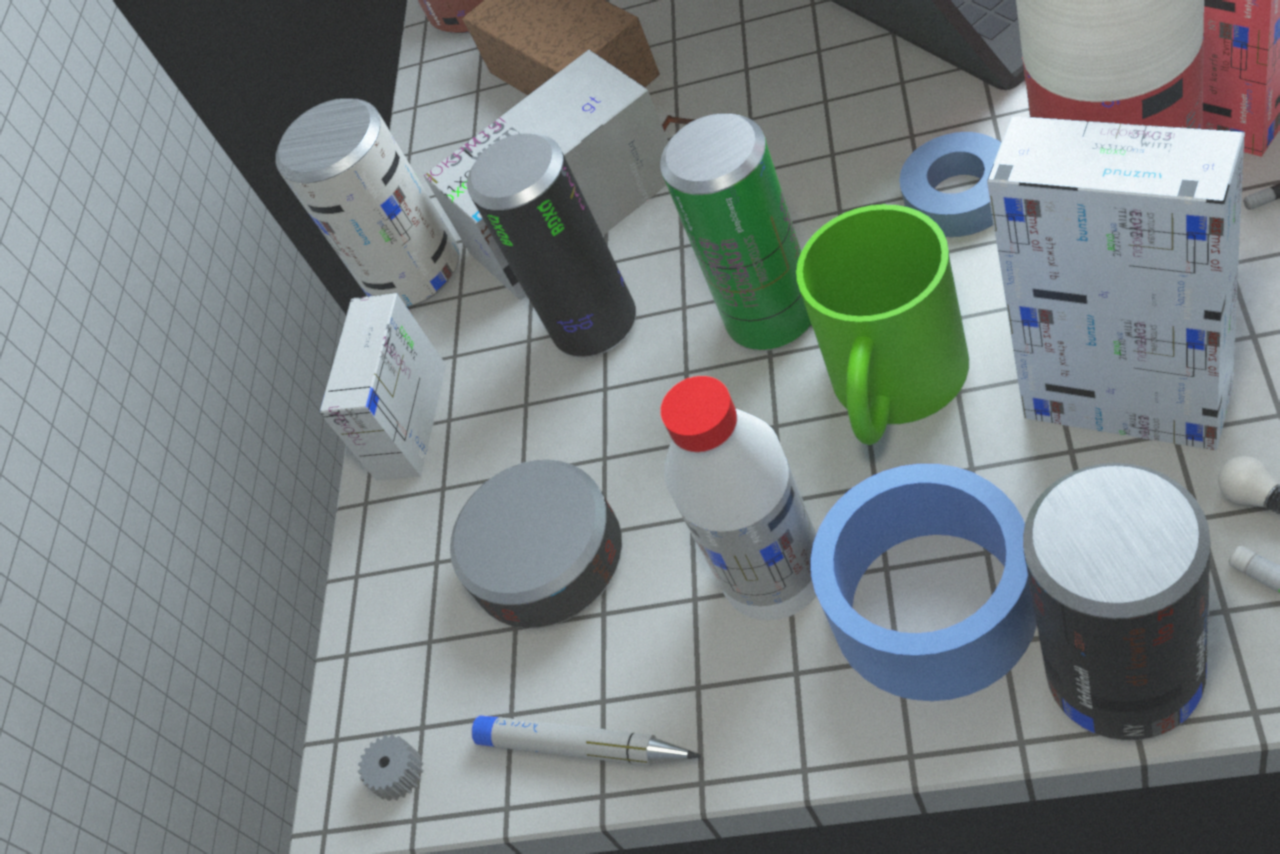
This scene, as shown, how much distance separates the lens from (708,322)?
800mm

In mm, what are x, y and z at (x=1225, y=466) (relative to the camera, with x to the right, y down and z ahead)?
(264, 18, 634)

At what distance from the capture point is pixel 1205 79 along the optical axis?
72.9cm

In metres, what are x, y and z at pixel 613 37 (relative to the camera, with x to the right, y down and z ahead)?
(-0.017, -0.248, 0.893)

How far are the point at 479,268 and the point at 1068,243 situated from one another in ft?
1.35

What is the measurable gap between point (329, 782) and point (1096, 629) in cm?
38.8

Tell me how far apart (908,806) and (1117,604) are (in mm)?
170

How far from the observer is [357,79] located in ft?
8.79

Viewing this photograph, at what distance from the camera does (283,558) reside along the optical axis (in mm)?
1445

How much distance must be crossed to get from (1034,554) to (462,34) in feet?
2.19

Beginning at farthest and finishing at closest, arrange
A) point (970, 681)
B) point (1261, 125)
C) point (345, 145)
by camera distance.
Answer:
point (345, 145), point (1261, 125), point (970, 681)

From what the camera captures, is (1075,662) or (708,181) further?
(708,181)

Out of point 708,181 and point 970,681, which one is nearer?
point 970,681

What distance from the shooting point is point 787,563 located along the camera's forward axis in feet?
2.12

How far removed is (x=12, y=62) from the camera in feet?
3.82

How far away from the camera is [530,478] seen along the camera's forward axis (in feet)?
2.39

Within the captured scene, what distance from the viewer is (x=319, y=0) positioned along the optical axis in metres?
2.88
